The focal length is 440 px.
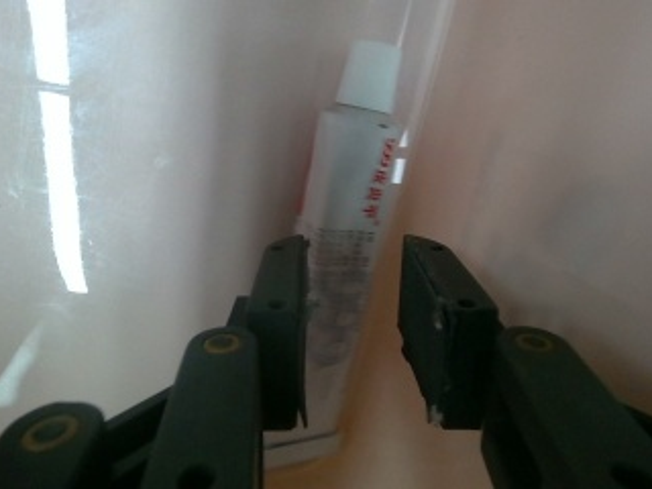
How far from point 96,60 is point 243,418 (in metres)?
0.100

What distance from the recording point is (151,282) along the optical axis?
0.129 meters

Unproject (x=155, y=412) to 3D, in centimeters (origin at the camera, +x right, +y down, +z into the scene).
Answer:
(-2.6, 2.5, 6.5)

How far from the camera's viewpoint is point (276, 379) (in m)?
0.075

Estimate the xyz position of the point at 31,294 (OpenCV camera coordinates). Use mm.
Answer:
(-83, 14, 121)

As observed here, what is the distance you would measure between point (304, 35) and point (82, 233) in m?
0.082

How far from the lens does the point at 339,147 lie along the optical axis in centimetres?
9.5

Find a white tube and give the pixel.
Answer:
[343,245]

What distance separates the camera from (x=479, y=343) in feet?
0.241

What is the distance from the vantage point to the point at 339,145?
3.73 inches

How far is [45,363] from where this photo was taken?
5.01 inches

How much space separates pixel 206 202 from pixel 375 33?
69 mm

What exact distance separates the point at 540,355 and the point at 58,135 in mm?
119

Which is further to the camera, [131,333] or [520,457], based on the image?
[131,333]

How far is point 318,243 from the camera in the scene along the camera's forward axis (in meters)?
0.102

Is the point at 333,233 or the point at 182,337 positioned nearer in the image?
the point at 333,233

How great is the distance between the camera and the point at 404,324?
9.6 cm

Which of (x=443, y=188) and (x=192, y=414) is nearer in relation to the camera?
(x=192, y=414)
